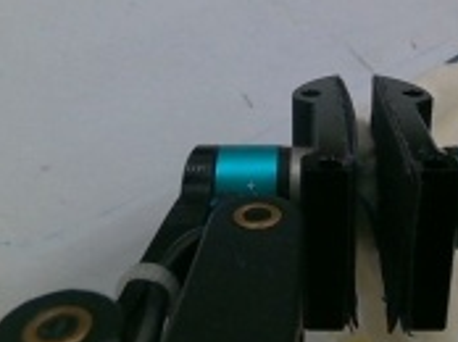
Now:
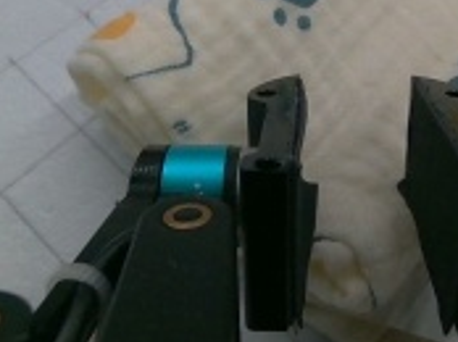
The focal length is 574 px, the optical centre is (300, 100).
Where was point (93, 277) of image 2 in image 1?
on the gripper
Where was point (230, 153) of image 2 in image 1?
on the gripper
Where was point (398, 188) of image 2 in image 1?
moved
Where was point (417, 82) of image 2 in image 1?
on the gripper
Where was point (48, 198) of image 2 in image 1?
out of view
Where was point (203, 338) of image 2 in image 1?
on the gripper
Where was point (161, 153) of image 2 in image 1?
on the gripper
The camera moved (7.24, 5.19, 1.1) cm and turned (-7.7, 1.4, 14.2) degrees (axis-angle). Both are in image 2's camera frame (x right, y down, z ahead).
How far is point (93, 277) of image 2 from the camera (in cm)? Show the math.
Match in image 1: it moves with the camera, so can't triangulate
Depth by eye ≈ 6.6 cm
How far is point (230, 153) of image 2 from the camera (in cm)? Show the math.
Match in image 1: it moves with the camera, so can't triangulate
Depth by eye ≈ 8.3 cm
